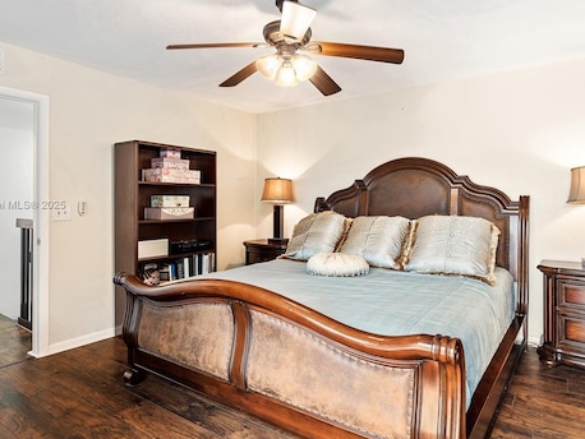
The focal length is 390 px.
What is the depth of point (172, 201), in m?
3.850
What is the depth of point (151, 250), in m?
3.715
